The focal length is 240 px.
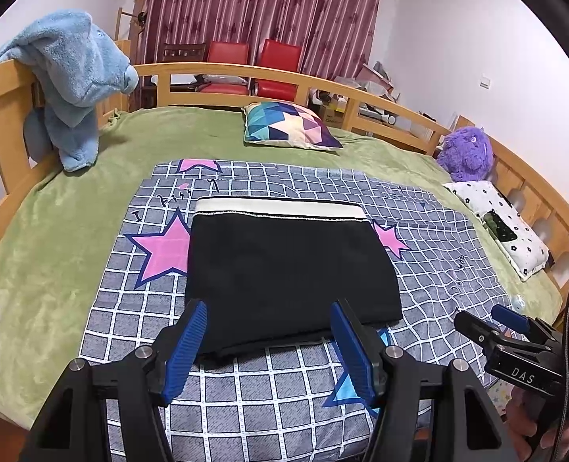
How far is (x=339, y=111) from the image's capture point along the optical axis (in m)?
1.785

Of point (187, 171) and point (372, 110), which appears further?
point (372, 110)

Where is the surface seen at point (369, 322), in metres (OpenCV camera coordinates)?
(0.129, 0.135, 0.336)

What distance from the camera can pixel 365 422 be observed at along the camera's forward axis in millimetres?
228

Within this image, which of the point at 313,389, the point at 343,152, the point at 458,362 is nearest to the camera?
the point at 458,362

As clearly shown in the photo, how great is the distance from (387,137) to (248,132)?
0.902 meters

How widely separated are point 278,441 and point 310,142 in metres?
0.872

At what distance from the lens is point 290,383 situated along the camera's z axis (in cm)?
25.9

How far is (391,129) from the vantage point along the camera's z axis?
124.0 cm

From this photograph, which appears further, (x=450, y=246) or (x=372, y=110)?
(x=372, y=110)

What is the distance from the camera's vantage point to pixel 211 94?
959 mm

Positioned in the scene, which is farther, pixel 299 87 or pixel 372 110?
pixel 372 110

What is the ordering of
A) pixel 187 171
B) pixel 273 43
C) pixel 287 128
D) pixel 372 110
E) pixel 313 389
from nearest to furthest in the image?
pixel 313 389 < pixel 187 171 < pixel 287 128 < pixel 273 43 < pixel 372 110

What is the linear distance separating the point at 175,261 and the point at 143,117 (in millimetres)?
835

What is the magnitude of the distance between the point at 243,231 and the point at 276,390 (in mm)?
248

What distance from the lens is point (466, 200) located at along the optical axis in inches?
37.80

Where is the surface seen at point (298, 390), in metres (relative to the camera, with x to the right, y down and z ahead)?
(0.020, 0.194, 0.252)

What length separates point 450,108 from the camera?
1348mm

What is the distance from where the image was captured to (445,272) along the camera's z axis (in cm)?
50.7

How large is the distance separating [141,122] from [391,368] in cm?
108.5

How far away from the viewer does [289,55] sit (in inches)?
71.22

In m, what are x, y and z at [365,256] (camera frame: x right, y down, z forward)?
(0.143, 0.043, 0.413)

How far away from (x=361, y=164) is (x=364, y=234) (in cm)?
54.1
